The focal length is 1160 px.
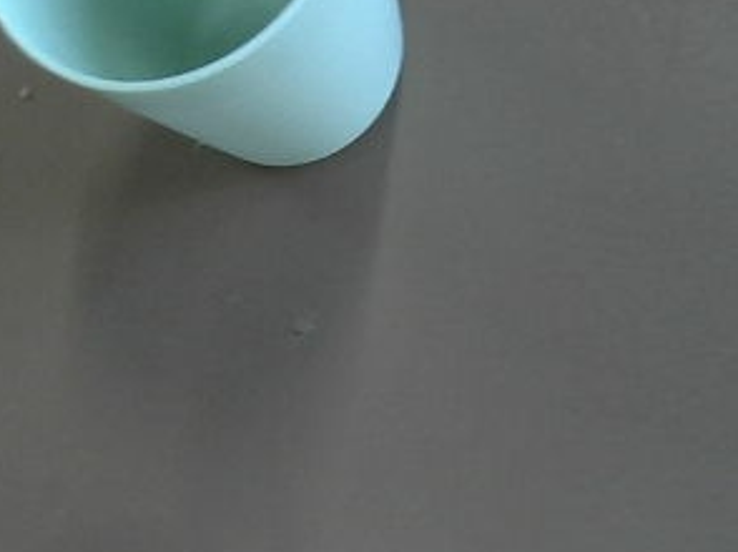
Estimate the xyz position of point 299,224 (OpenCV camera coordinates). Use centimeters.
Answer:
(-1.7, -1.2, 28.7)

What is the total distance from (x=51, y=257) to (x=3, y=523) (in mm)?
69

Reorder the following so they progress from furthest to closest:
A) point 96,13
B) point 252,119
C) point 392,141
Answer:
point 392,141 > point 96,13 > point 252,119

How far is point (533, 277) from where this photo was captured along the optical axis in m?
0.270

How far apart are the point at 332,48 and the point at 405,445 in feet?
0.305

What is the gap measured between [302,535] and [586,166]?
10.9 cm

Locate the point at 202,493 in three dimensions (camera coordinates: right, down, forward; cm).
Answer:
(-4.1, 5.3, 27.9)

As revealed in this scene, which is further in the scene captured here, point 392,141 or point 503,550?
point 392,141

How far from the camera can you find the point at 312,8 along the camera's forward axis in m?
0.211

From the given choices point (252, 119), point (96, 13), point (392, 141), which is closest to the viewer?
point (252, 119)

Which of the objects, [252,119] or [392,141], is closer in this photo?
[252,119]

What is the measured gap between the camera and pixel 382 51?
0.264 meters

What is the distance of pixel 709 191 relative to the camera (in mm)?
265

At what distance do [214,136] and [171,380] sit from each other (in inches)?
2.69

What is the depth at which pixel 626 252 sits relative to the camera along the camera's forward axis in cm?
26.6

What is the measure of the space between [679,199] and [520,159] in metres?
0.038

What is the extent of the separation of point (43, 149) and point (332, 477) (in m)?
0.117

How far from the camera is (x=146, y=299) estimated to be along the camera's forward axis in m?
0.293

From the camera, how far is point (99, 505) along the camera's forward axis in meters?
0.284

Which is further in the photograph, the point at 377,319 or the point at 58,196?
the point at 58,196

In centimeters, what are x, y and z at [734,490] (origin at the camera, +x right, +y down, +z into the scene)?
(8.0, 4.7, 24.9)

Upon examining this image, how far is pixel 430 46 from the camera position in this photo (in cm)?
28.9

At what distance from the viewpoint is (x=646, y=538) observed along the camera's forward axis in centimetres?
25.2
